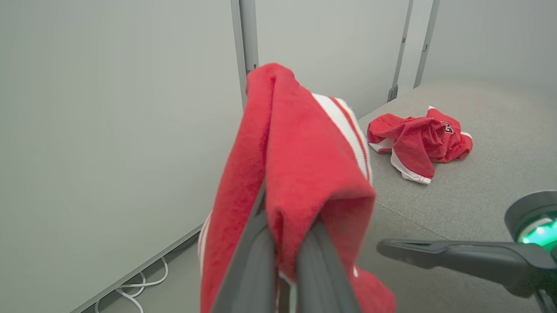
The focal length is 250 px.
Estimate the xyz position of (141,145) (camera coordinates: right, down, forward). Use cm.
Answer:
(-30.1, -2.5, 56.1)

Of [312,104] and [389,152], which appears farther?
[389,152]

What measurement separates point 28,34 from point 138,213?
0.399 metres

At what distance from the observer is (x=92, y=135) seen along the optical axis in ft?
1.594

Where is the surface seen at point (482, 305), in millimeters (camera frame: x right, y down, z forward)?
(295, 216, 333)

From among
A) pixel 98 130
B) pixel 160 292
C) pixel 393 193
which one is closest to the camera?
pixel 393 193

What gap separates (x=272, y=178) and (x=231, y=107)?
25.83 inches

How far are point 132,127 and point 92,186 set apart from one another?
0.473ft

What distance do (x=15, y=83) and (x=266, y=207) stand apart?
520 millimetres

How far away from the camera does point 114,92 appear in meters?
0.489

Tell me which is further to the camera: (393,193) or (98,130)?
(98,130)

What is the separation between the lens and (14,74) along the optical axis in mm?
380

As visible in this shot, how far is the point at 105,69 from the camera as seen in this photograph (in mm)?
466

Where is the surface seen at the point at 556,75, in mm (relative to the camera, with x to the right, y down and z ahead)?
(1126, -332, 908)

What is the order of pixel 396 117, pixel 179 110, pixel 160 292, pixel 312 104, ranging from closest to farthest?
pixel 312 104 < pixel 396 117 < pixel 179 110 < pixel 160 292

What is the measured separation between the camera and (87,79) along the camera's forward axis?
452 millimetres

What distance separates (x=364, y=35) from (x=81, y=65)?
0.989 metres

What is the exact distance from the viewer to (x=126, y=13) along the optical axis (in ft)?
1.509

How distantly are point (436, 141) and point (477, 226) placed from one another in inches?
5.89

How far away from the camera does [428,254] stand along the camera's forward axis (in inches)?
5.02

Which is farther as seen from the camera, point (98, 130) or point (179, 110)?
point (179, 110)

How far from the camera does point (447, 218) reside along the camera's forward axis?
383 mm

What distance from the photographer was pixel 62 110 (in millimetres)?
440
